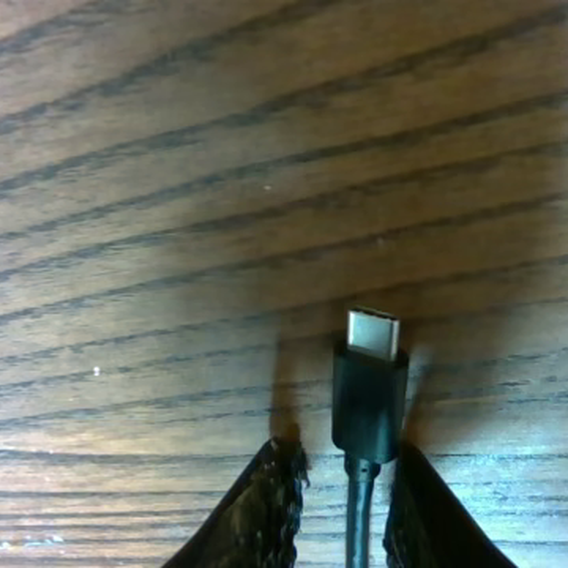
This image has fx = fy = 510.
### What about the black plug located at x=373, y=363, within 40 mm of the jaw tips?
yes

